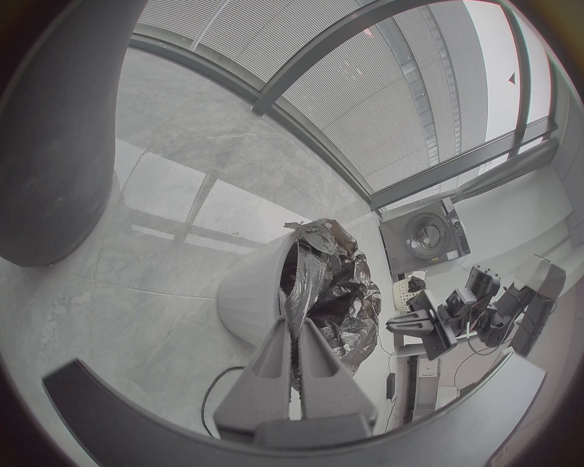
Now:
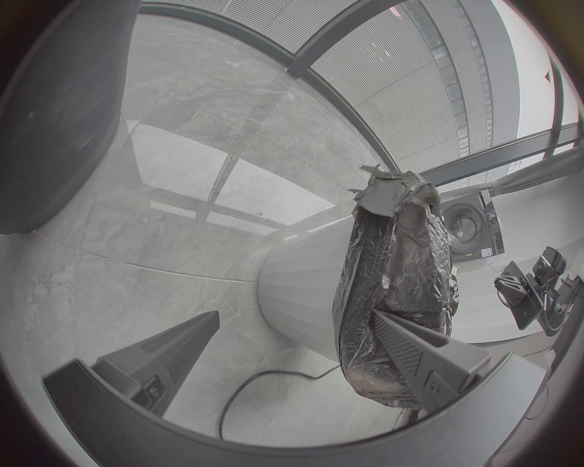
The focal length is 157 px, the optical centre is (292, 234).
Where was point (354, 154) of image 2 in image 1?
[313, 182]
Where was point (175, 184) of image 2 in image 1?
[161, 229]
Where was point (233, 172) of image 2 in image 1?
[202, 217]
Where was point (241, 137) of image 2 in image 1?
[208, 186]
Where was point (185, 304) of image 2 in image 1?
[173, 315]
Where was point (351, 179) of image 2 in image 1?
[307, 207]
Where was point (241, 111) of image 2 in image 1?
[208, 161]
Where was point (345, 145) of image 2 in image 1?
[303, 175]
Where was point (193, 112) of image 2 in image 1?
[170, 167]
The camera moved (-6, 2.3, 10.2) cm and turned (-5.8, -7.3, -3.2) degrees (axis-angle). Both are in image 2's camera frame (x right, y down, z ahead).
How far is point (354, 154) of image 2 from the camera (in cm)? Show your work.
Same point in image 1: (313, 182)
Lens distortion: too large to triangulate
Estimated depth ~ 65.5 cm
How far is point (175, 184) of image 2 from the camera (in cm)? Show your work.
Same point in image 1: (161, 229)
Lens distortion: too large to triangulate
Estimated depth ~ 19.9 cm
